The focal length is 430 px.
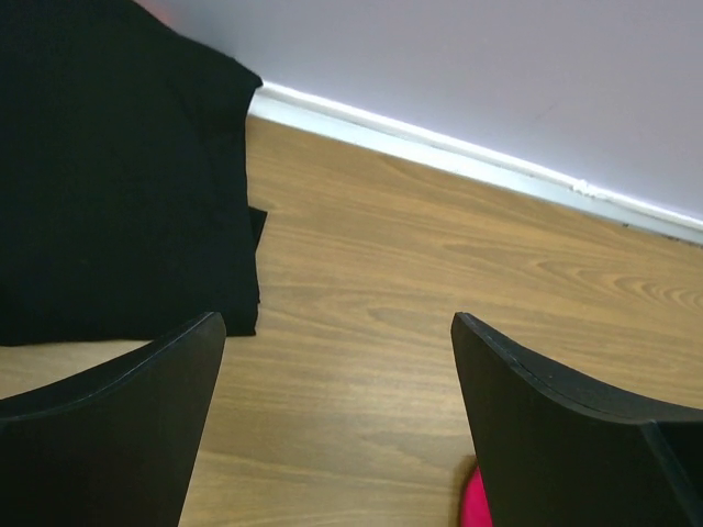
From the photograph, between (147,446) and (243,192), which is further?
(243,192)

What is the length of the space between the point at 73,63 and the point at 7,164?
0.069 metres

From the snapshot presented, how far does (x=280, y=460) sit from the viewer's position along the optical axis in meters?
0.299

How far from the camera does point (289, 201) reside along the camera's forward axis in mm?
343

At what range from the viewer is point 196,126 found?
0.933 feet

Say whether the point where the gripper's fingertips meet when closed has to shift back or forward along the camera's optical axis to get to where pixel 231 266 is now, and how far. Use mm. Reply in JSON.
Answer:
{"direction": "forward", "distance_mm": 140}

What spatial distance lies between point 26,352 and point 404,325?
26.0 centimetres

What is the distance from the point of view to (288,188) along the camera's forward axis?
0.345 meters

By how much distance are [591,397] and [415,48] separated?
300mm

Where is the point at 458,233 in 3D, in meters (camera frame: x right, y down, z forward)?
(0.093, -0.032, 0.383)

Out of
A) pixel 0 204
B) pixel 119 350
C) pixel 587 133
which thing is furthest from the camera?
pixel 587 133

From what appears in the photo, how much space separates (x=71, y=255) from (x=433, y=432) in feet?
0.908

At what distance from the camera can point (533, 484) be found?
84 millimetres

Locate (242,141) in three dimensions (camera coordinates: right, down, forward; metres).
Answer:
(-0.084, -0.096, 0.323)

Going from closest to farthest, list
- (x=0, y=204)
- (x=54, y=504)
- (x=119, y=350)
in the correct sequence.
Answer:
(x=54, y=504) < (x=0, y=204) < (x=119, y=350)

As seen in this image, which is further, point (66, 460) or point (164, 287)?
point (164, 287)

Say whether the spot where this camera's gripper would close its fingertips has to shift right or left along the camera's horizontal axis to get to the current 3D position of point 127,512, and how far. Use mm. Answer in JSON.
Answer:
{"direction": "left", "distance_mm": 41}

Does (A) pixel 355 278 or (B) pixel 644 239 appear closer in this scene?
(A) pixel 355 278

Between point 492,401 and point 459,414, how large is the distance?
0.256 metres

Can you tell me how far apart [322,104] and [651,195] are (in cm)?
36.2

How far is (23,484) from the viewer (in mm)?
62

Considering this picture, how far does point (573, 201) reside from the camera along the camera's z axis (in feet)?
1.441

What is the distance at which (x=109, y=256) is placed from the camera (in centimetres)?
25.0

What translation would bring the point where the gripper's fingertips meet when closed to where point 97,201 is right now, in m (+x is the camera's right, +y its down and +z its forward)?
(-0.144, -0.058, 0.100)

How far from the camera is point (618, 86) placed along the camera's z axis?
32.0 centimetres

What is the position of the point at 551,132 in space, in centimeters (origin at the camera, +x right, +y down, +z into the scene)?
(17.7, -12.2, 38.2)

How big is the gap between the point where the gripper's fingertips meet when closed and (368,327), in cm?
19.3
